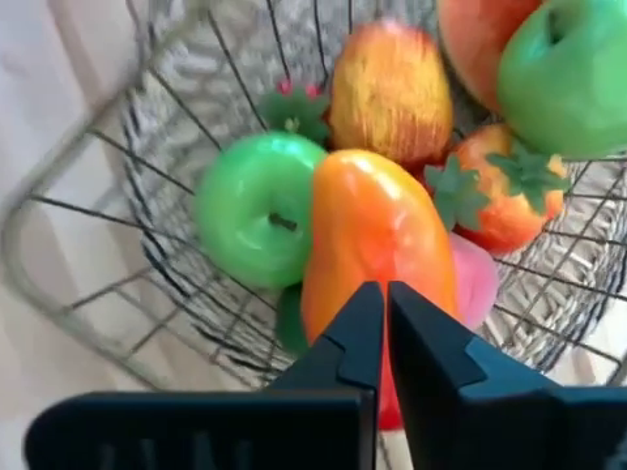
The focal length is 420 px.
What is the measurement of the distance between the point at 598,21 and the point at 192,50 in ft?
0.718

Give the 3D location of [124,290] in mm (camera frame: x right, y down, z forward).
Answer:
(-112, 33, 266)

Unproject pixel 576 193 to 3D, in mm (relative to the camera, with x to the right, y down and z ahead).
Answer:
(191, -30, 290)

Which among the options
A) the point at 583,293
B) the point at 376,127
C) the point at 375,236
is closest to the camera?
the point at 375,236

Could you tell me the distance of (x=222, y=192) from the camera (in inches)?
7.81

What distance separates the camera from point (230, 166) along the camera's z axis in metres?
0.201

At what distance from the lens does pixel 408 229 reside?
0.502 ft

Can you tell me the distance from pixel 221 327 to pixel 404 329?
199mm

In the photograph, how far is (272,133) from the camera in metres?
0.211

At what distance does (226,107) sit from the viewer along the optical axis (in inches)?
10.54

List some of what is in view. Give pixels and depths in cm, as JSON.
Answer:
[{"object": "fruit", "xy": [375, 248], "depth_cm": 15.3}]

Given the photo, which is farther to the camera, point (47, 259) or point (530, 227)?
point (47, 259)

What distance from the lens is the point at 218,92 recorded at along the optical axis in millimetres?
268

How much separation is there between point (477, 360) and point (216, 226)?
0.154 meters

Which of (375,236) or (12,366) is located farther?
(12,366)

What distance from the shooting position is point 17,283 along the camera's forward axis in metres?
0.261

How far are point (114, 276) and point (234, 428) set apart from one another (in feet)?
0.837

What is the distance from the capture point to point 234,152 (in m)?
0.205
